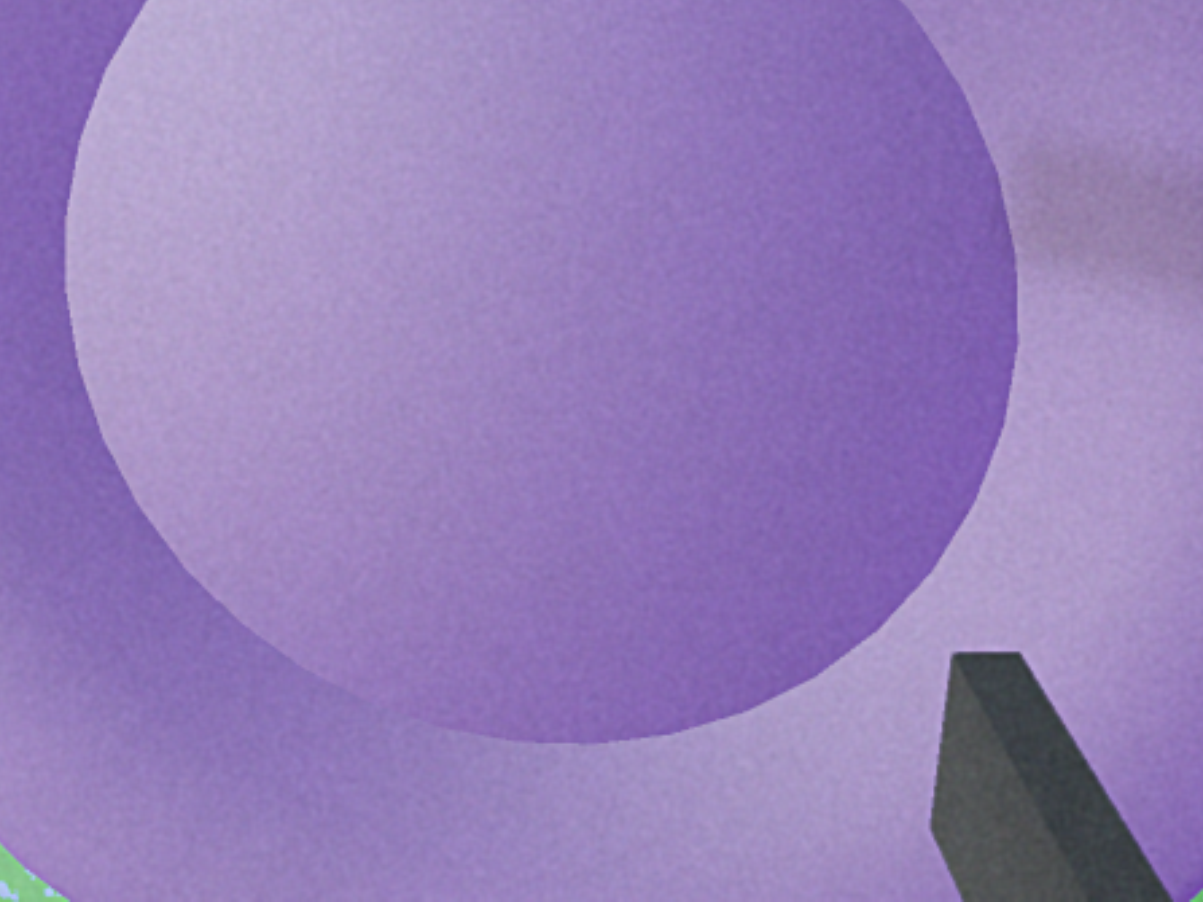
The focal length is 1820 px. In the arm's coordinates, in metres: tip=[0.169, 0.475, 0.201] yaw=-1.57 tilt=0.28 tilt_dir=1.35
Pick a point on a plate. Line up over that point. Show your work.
Plate: pixel (582, 240)
Spot straight below the gripper: (640, 190)
Error right in the picture: about -0.008 m
Error up in the picture: about -0.008 m
Picture right, in the arm's axes = (cos(yaw), sin(yaw)) = (cos(-1.57), sin(-1.57)) = (0.001, -1.000)
Picture up, in the arm's axes = (-sin(yaw), cos(yaw)) = (1.000, 0.001)
Move = error right * picture right + error up * picture up = -0.008 * (0.001, -1.000) + (-0.008) * (1.000, 0.001) = (-0.008, 0.008) m
Target = tip + move = (0.169, 0.475) + (-0.008, 0.008) = (0.161, 0.483) m
Distance to move = sqrt((-0.008)^2 + 0.008^2) = 0.011 m
Lined up before the move (within 0.02 m)? 0.011 < 0.02, so yes
